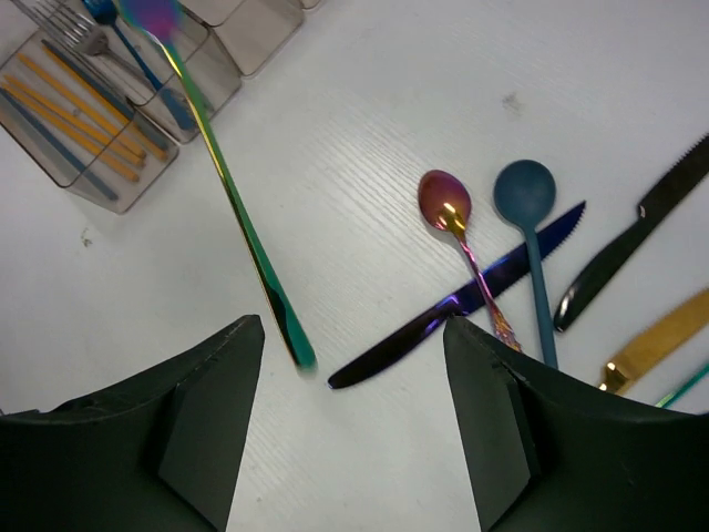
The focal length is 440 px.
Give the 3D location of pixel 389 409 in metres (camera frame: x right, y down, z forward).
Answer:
(0.026, 0.096, 0.289)

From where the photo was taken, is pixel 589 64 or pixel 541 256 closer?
pixel 541 256

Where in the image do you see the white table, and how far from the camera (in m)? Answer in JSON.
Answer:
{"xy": [366, 100], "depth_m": 0.342}

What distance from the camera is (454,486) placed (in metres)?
0.272

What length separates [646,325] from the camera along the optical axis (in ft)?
0.894

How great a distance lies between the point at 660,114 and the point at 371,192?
0.681 feet

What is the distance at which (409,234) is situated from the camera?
31.2cm

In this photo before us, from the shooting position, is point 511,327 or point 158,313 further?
point 158,313

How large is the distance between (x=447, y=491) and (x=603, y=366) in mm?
126

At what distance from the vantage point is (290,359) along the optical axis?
1.004 ft

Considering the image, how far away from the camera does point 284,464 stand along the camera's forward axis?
0.960ft

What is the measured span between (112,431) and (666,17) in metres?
0.417

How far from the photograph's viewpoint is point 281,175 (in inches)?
13.39

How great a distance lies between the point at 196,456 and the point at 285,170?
274 millimetres

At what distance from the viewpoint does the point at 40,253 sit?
1.196ft

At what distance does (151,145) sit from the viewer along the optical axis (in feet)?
1.101

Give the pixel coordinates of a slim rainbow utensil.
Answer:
(238, 211)

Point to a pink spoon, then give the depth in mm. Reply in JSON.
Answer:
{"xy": [445, 202], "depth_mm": 301}

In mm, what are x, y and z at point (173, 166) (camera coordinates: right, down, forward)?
(-147, -81, 360)

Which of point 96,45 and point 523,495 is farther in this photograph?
point 96,45
